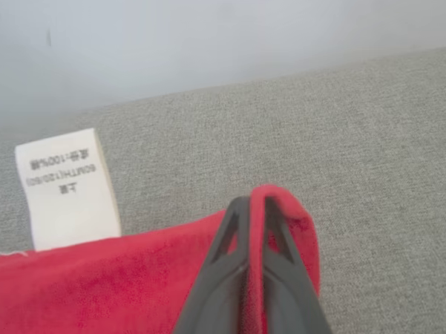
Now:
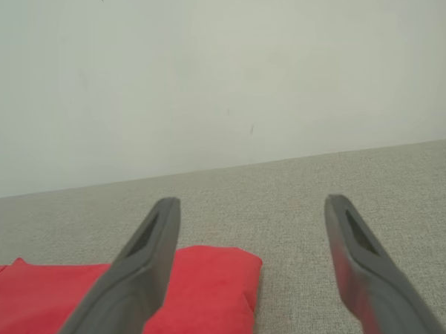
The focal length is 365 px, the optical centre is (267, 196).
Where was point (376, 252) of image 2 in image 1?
on the gripper
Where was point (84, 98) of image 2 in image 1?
out of view
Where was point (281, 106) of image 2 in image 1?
[77, 3]
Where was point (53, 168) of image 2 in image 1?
out of view
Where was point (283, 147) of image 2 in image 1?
[100, 72]
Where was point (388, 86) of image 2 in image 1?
out of view
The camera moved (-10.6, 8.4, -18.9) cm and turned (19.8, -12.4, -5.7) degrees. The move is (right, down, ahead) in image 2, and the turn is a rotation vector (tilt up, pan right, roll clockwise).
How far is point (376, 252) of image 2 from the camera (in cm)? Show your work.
In image 1: it moves with the camera, so can't triangulate
Estimated depth ≈ 8.9 cm
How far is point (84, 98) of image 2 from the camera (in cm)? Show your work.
In image 1: out of view, so can't triangulate
Estimated depth ≈ 62.6 cm
